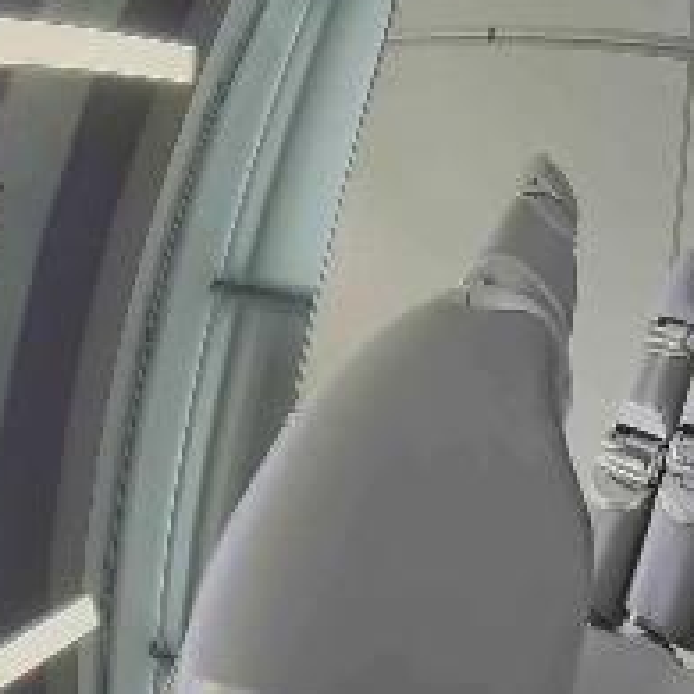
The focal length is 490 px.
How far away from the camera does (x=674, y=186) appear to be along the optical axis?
2.443 feet

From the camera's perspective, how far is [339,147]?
1.71 m

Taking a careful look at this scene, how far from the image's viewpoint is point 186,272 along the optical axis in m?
1.85

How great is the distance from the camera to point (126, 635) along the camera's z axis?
5.992 feet

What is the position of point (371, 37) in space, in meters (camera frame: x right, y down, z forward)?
(0.043, -0.928, 1.700)

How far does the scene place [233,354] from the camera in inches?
75.15

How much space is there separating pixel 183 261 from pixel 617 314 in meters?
1.54

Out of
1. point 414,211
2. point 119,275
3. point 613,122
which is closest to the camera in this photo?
point 613,122

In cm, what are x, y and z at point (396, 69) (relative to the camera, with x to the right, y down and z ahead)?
(10.1, -58.1, 119.2)

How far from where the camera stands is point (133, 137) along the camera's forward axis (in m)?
1.80

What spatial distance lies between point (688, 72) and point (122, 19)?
6.277 feet

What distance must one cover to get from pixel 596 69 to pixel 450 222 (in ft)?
1.40

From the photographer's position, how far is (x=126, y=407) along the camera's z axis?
1.72m

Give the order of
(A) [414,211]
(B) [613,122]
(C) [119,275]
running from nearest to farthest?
(B) [613,122], (A) [414,211], (C) [119,275]

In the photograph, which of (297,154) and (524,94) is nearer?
(524,94)

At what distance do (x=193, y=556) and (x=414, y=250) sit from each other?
144.7 centimetres

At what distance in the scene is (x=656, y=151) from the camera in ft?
2.53

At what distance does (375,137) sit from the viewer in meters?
1.21

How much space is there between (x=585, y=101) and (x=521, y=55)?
0.632 ft

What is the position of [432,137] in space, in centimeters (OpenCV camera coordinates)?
(18.7, -40.2, 109.9)

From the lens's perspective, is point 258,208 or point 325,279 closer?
point 325,279

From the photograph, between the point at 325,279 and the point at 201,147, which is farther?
the point at 201,147

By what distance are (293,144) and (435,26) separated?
2.823ft
